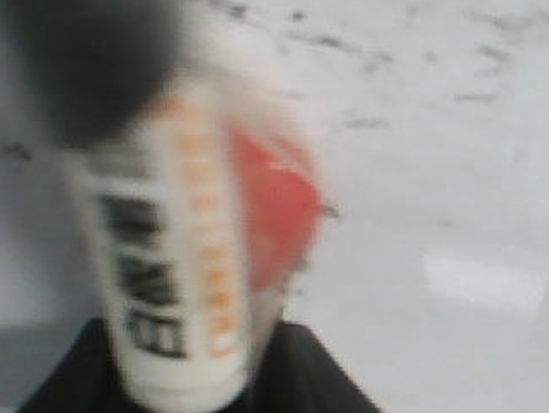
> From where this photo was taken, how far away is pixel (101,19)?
That's 75 millimetres.
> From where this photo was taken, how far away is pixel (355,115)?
That's 101 millimetres.
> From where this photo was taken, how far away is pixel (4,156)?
That's 103 millimetres.
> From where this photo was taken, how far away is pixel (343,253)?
That's 115 millimetres.
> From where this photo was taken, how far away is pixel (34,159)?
That's 103 millimetres.
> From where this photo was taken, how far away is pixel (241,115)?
That's 96 millimetres.
